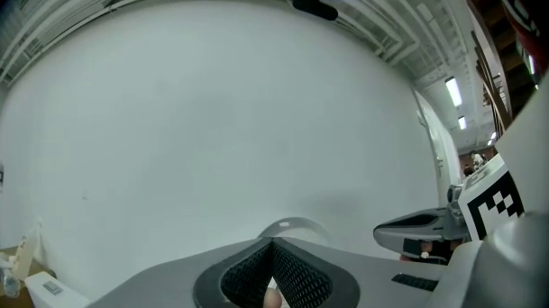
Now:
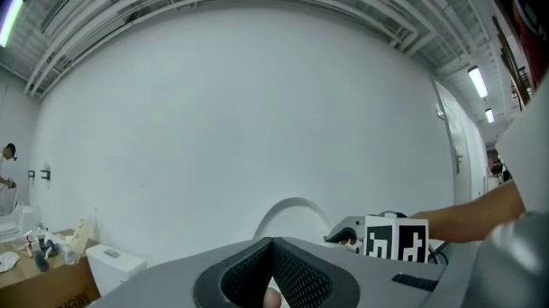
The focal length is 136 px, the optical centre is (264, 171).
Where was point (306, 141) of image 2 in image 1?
[300, 140]
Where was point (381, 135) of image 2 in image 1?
[378, 138]
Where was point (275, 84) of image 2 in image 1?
[262, 69]
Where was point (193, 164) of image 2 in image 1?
[144, 167]
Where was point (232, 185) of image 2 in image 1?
[198, 199]
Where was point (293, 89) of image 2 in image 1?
[284, 78]
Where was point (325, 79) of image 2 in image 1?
[319, 73]
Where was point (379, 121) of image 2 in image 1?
[375, 122]
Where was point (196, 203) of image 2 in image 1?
[149, 226]
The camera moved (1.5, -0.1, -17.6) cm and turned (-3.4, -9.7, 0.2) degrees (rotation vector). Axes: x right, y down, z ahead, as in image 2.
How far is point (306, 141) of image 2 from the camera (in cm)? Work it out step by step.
Same point in image 1: (300, 140)
Lens distortion: small
Corrected for the turn = (300, 140) rotated by (3.4, 9.7, -0.2) degrees = (327, 129)
Parallax in x = 327 - 306 = 21 px
Pixels from centre = 327 - 264 = 63 px
Depth = (focal length × move right - pixels from centre × move ahead) / parallax = (136 × 1.5 - 63 × (-17.6)) / 21 = (204 - (-1108.8)) / 21 = 1312.8 / 21 = 62.5 cm
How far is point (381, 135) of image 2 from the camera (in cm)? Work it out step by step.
Same point in image 1: (378, 138)
Lens distortion: too large to triangulate
Depth by eye ≈ 66.1 cm
